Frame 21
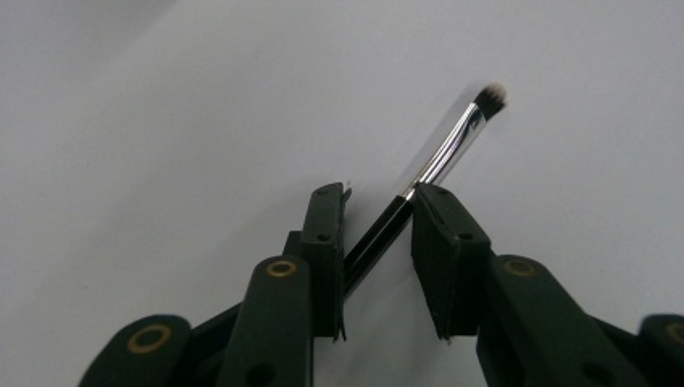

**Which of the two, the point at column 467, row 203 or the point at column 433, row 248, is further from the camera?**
The point at column 467, row 203.

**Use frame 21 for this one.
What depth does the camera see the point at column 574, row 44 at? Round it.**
Roughly 5 in.

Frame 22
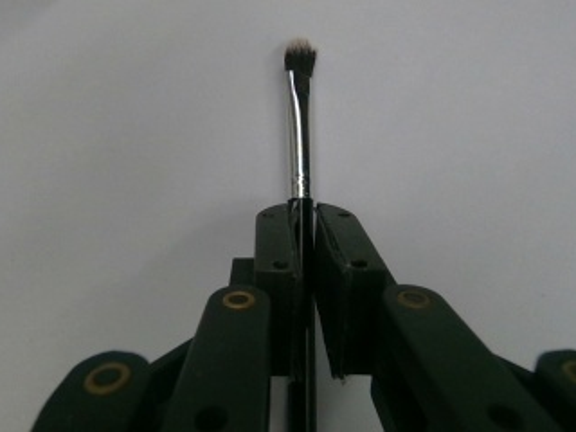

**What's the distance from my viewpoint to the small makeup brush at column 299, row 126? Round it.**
Roughly 5 in.

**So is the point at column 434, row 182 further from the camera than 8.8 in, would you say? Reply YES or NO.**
NO.

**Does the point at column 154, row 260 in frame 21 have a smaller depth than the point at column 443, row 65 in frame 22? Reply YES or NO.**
YES.

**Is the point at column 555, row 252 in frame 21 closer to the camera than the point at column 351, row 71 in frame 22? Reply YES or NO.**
YES.

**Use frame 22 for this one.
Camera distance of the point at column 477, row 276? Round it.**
Roughly 4 in.

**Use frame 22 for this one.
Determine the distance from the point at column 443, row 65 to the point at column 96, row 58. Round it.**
Roughly 4 in.

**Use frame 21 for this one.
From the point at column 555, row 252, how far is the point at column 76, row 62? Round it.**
Roughly 7 in.

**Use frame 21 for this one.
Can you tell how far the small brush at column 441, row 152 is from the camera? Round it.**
Roughly 5 in.

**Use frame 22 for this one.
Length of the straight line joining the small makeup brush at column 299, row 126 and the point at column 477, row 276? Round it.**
Roughly 3 in.

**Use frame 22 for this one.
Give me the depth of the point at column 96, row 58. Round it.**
Roughly 5 in.

